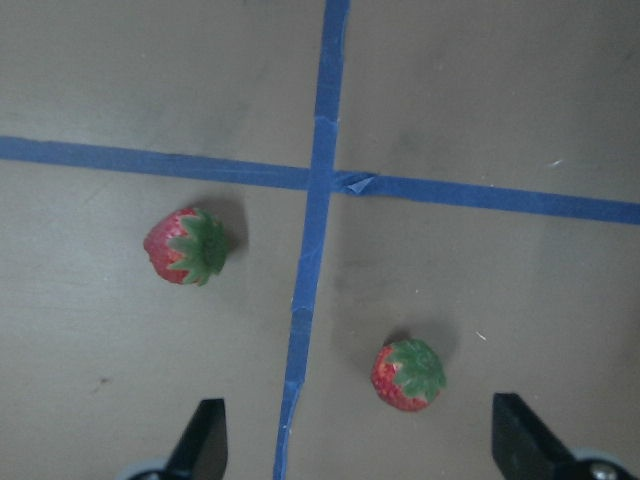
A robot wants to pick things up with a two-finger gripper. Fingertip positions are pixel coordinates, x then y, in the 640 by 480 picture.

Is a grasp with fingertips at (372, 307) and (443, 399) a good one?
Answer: Yes

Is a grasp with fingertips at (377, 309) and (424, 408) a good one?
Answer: Yes

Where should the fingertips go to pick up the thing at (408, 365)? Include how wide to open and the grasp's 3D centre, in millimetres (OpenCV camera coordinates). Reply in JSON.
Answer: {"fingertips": [[348, 379], [455, 340]], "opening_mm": 54, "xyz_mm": [38, 57, 222]}

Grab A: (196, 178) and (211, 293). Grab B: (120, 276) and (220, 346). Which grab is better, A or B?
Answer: A

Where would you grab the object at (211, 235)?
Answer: [[141, 202], [244, 280]]

